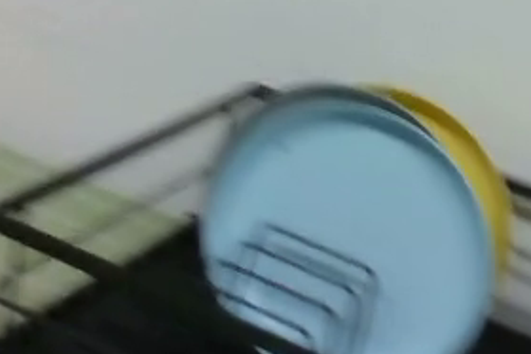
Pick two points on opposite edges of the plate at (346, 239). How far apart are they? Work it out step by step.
Actual size ≈ 19.1 cm
Edge pixels: (217, 165), (492, 289)
Apparent size = √((492 − 217)² + (289 − 165)²) = 302 px
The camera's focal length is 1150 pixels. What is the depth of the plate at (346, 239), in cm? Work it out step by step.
Distance = focal length × actual size / apparent size = 1150 × 19.1 / 302 = 72.7 cm
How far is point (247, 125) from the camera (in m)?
0.723
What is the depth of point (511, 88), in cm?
77.9
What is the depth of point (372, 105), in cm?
68.0
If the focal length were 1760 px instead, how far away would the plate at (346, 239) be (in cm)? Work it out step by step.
Distance = focal length × actual size / apparent size = 1760 × 19.1 / 302 = 111.3 cm
